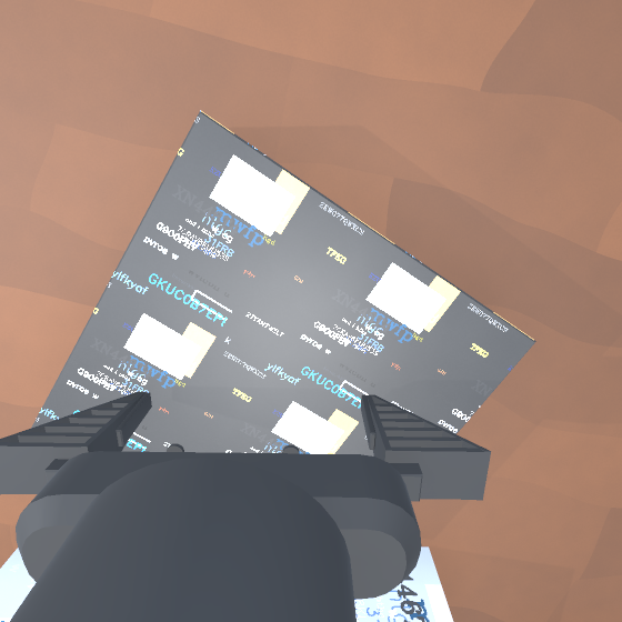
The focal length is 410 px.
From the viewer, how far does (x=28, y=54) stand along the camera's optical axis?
0.179 m

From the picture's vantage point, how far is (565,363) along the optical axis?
22.0 cm

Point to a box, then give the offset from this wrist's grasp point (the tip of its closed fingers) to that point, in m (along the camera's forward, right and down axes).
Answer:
(274, 318), offset (-0.002, 0.008, -0.035)

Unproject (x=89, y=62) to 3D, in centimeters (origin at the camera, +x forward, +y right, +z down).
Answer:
(18.0, -9.8, -11.0)

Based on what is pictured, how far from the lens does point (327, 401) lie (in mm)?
180

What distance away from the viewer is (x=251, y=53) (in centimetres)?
17.9

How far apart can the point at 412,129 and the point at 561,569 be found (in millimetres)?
280

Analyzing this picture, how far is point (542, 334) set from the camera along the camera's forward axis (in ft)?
0.706

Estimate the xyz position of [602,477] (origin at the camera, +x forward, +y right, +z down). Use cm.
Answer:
(23.9, 17.1, 9.7)

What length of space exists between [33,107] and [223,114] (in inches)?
3.39

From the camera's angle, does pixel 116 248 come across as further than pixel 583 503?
No

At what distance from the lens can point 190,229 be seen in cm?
16.0

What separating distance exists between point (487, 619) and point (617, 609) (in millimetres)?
85

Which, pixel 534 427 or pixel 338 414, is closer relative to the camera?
pixel 338 414

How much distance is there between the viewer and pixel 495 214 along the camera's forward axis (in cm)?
19.8

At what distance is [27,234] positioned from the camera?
201 millimetres

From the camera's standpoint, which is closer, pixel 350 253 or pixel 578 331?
pixel 350 253

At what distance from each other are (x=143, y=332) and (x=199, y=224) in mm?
52
